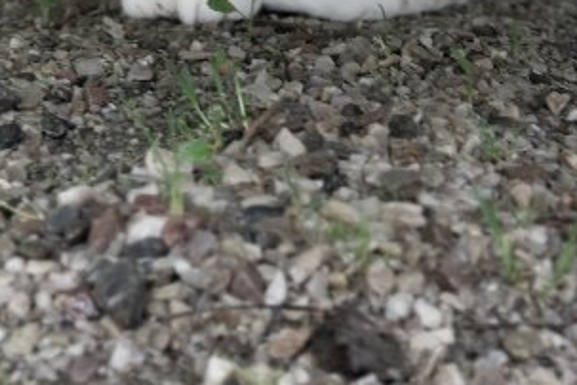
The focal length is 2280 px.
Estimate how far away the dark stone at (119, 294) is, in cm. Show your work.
Edges: (123, 259), (123, 329)
True span: about 2.8 cm
Apparent span = 329 - 259 = 70 px
Distance = focal length * true span / apparent span = 2280 * 2.8 / 70 = 91.2 cm
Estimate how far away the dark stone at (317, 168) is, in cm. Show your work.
Edges: (304, 154), (344, 183)
True span: about 2.1 cm
Apparent span = sqrt((344 - 304)^2 + (183 - 154)^2) = 49 px
Distance = focal length * true span / apparent span = 2280 * 2.1 / 49 = 97.7 cm
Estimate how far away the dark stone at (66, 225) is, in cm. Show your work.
Edges: (46, 224), (91, 224)
True span: about 1.9 cm
Apparent span = 91 - 46 = 45 px
Distance = focal length * true span / apparent span = 2280 * 1.9 / 45 = 96.3 cm
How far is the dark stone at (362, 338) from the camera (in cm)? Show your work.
Edges: (307, 346), (402, 346)
True span: about 3.8 cm
Apparent span = 402 - 307 = 95 px
Distance = focal length * true span / apparent span = 2280 * 3.8 / 95 = 91.2 cm
